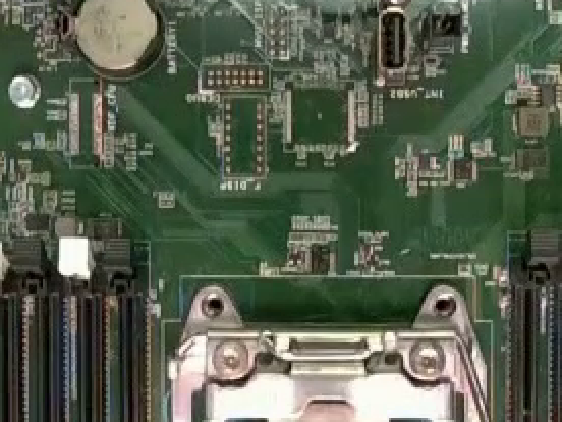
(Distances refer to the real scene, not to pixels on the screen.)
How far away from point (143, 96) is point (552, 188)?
102 millimetres

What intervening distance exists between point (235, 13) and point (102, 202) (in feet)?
0.184

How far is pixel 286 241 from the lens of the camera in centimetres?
19.5

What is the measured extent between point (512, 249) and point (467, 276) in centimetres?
1.2

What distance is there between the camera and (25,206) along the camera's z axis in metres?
0.198

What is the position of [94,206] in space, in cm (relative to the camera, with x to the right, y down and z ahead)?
(-4.6, -0.1, 19.8)

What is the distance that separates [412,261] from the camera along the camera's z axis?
0.637ft

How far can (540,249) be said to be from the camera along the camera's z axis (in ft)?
0.620

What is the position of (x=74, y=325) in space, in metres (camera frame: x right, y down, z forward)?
(-0.050, 0.028, 0.193)

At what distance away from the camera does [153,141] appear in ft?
0.647

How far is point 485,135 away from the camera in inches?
7.65

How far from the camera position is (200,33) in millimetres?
198

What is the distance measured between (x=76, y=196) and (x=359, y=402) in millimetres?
84

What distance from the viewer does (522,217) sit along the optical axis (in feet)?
0.635

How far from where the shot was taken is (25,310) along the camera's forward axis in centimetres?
19.4

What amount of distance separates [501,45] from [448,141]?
26mm

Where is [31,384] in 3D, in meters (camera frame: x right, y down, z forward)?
(-0.060, 0.042, 0.194)

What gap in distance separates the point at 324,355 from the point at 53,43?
100 mm
